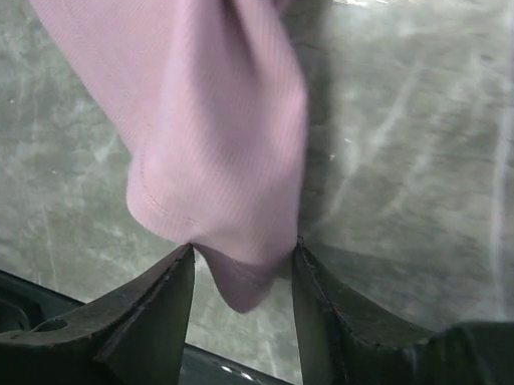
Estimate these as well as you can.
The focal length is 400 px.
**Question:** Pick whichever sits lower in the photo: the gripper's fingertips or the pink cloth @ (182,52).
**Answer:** the gripper's fingertips

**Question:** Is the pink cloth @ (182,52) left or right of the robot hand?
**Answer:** left

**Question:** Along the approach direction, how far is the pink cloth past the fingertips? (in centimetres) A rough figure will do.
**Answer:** 3

